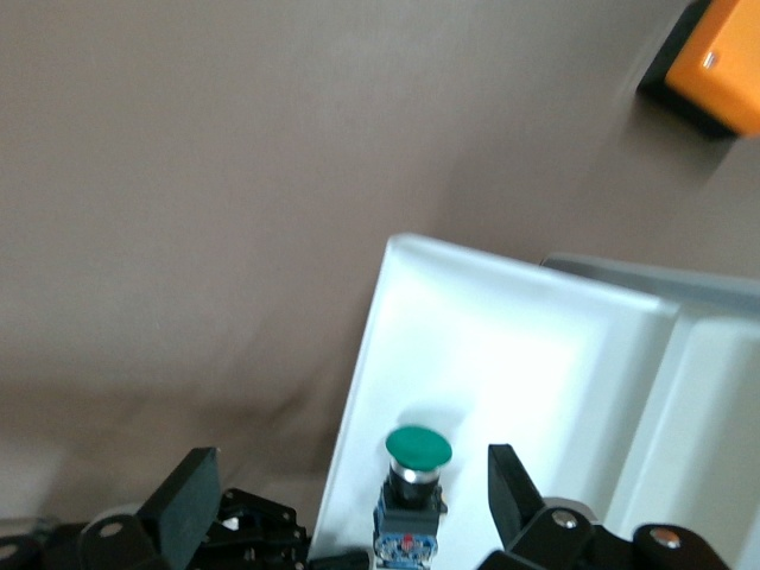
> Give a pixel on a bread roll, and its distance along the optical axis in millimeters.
bread roll not found
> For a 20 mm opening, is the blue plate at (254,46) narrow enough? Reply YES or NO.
not visible
